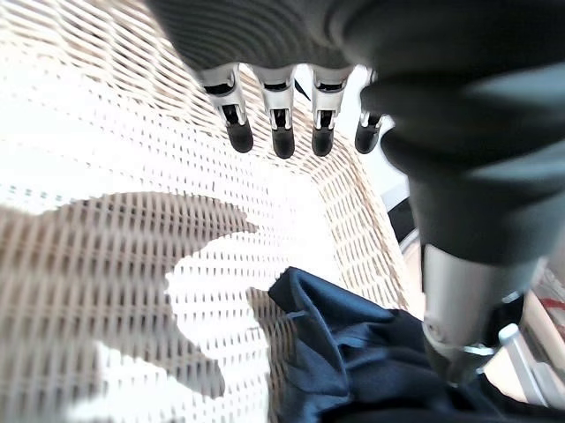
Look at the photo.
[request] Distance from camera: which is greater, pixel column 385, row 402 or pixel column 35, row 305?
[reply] pixel column 385, row 402
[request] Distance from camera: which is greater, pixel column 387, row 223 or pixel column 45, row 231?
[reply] pixel column 387, row 223
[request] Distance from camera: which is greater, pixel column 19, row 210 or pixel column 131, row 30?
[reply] pixel column 131, row 30
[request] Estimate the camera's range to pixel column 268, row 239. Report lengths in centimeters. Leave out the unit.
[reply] 23.4
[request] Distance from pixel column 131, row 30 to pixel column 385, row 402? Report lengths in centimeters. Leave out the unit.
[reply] 26.7
